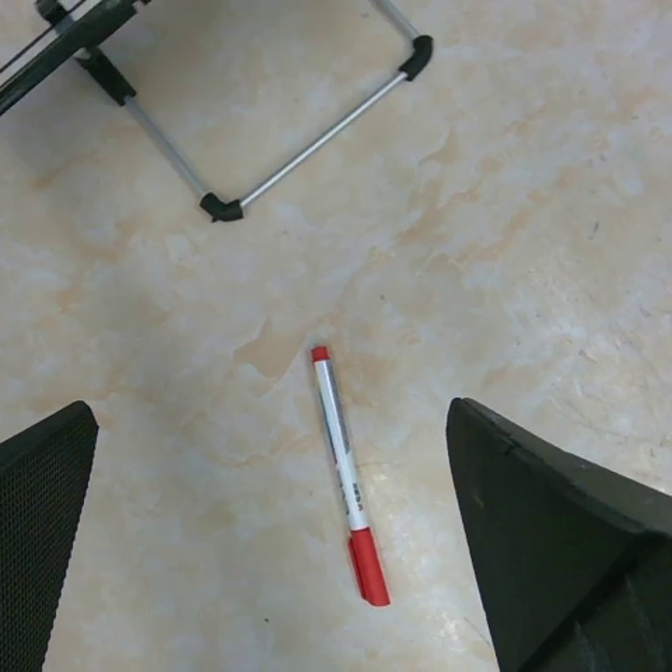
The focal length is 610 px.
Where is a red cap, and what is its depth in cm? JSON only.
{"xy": [373, 591], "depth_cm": 31.8}
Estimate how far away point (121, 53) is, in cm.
36.1
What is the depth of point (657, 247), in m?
0.32
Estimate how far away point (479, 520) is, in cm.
12.4
